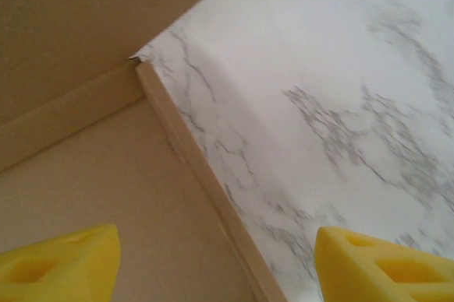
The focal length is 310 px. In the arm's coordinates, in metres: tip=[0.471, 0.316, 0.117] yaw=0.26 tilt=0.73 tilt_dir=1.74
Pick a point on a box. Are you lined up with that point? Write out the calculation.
Box: pixel (79, 141)
Where the gripper would land if lowered vertically: (205, 227)
Gap right in the image ≈ -0.081 m
Gap up in the image ≈ 0.053 m
Image right, in the arm's axes = (cos(yaw), sin(yaw)) = (cos(0.26), sin(0.26)) = (0.966, 0.257)
Image up, in the arm's axes = (-sin(yaw), cos(yaw)) = (-0.257, 0.966)
Move = gap right × image right + gap up × image up = -0.081 × (0.966, 0.257) + 0.053 × (-0.257, 0.966) = (-0.092, 0.030) m
Goal = tip + move = (0.471, 0.316) + (-0.092, 0.030) = (0.379, 0.346) m
Distance to move = √((-0.092)² + 0.030²) = 0.097 m
Lined up (within 0.02 m)? 0.097 ≥ 0.02, so no
